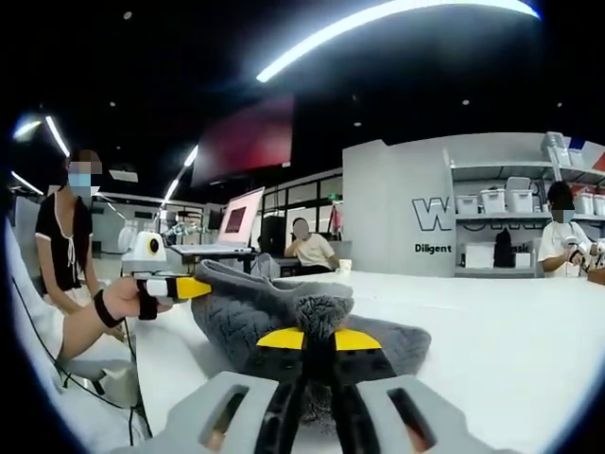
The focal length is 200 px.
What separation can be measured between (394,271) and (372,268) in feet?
1.064

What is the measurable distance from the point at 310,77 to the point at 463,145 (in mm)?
2243

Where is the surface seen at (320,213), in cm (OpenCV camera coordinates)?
(15.6, -48.0, 416.1)

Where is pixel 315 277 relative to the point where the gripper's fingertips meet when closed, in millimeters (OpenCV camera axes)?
(-3, 144, 824)

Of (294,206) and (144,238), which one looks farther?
(294,206)

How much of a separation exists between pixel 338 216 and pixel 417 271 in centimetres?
141.7

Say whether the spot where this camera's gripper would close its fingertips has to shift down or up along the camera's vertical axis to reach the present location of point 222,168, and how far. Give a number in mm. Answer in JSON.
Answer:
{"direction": "up", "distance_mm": 351}

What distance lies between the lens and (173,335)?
0.229 meters

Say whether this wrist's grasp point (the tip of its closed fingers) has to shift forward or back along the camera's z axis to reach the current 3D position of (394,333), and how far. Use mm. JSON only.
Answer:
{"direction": "forward", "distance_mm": 116}

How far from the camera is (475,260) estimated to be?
5.306 feet

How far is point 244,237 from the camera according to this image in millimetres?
713

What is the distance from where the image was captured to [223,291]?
0.663 ft

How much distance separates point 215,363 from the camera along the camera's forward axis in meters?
0.187

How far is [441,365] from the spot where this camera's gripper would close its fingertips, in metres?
0.194

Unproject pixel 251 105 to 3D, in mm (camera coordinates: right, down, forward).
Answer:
(-284, -605, 748)

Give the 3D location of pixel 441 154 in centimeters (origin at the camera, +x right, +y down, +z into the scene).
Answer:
(183.2, -116.6, 225.1)

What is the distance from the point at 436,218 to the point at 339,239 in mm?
1424

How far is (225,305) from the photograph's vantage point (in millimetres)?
193

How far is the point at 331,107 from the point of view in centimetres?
226.0

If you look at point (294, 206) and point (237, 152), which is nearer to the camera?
point (237, 152)

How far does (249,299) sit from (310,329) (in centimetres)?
11.1

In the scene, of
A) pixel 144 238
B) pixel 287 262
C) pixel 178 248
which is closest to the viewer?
pixel 144 238

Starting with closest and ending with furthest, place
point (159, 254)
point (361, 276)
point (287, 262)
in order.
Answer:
point (159, 254) < point (361, 276) < point (287, 262)

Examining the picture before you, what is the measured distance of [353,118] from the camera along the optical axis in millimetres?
2445

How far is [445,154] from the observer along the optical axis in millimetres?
1713

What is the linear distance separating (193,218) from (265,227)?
342.6cm
